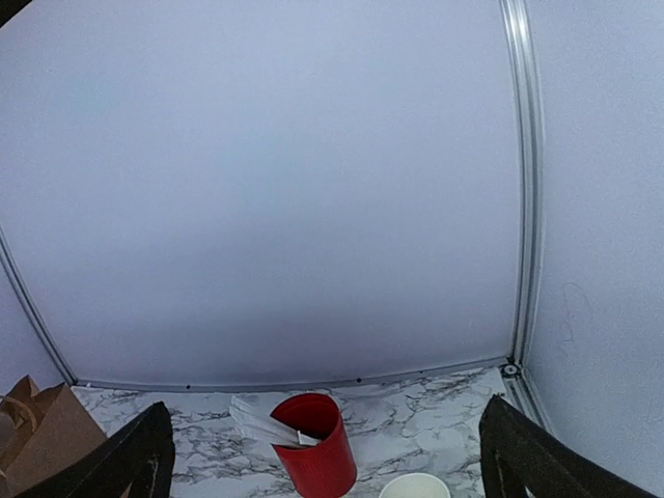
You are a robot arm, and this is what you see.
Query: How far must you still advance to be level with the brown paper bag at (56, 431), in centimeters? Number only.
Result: 11.6
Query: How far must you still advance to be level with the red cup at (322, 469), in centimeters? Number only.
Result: 18.6
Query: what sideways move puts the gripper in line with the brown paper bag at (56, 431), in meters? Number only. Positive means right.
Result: -0.315
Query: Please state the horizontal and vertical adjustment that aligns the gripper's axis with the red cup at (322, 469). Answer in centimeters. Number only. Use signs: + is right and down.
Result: (-0.1, 37.1)
